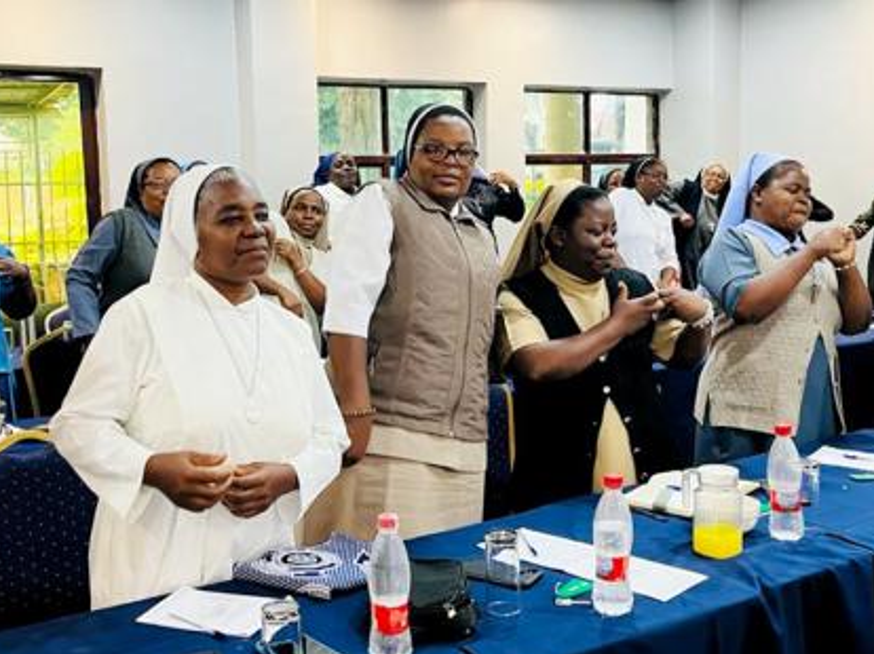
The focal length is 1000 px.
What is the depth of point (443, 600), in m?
1.671
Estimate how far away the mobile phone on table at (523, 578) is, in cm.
193.4
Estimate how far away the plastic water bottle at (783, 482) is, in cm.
214.6
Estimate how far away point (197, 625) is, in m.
1.737
